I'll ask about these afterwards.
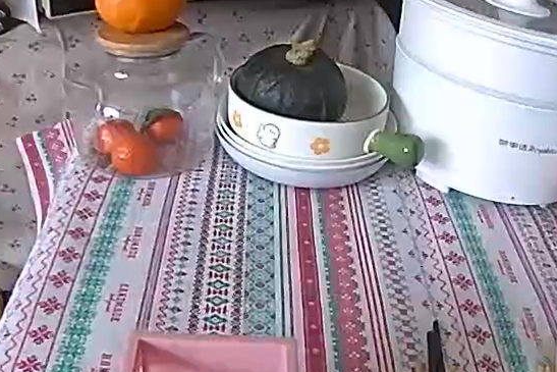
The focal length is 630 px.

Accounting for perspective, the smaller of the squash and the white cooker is the squash.
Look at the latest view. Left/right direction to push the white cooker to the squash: left.
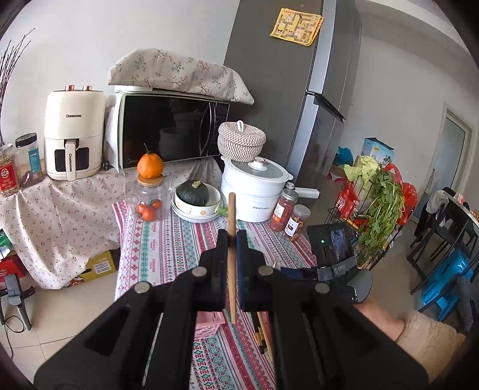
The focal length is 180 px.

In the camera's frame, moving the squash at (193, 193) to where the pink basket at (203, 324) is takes 72 mm to the right, 187 mm down and 329 mm back.
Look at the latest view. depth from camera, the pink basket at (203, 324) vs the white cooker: closer
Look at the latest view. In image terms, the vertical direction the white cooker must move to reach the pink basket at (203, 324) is down.
